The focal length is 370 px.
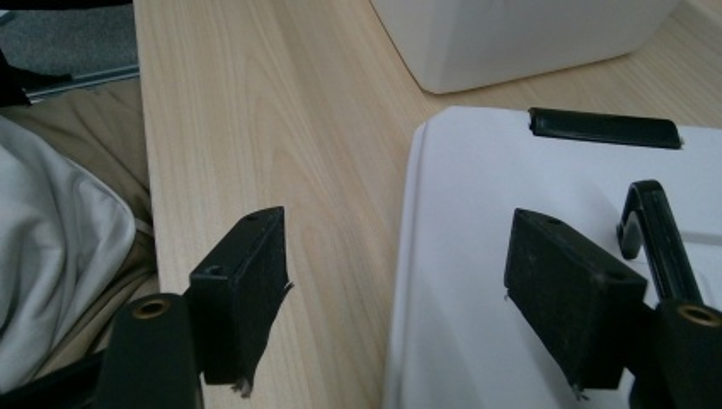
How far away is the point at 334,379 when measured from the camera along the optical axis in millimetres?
152

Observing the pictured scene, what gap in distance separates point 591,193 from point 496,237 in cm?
5.1

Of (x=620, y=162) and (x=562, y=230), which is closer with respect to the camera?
(x=562, y=230)

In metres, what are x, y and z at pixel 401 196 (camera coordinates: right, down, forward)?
(0.021, -0.004, 0.195)

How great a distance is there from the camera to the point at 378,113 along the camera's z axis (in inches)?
8.83

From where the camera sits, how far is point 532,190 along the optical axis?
0.165 m

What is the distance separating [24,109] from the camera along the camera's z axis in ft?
1.057

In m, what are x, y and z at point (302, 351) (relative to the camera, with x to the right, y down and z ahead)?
(-0.025, 0.063, 0.157)

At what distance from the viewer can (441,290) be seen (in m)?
0.143

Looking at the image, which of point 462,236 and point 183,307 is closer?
point 183,307

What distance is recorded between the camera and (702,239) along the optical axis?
0.505 ft

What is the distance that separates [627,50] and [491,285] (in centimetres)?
20.5

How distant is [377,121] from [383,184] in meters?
0.045

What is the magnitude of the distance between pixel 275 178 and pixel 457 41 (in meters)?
0.120

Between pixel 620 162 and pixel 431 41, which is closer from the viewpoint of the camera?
pixel 620 162

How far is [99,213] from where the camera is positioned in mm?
271

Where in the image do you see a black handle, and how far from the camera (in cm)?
(651,225), 10.6 cm

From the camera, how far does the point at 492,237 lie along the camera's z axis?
154 millimetres
